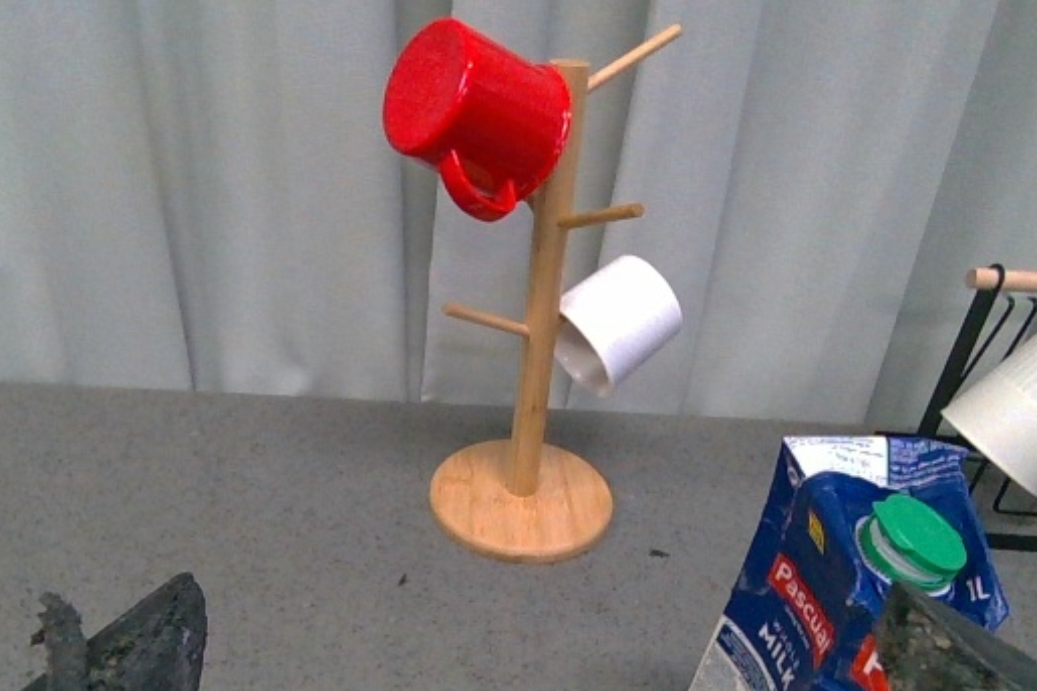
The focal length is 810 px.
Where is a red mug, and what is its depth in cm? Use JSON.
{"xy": [482, 113], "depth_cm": 37.0}
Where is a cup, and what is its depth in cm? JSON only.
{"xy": [619, 315], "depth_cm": 49.3}
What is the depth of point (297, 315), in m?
0.648
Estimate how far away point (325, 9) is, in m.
0.521
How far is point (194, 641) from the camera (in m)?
0.095
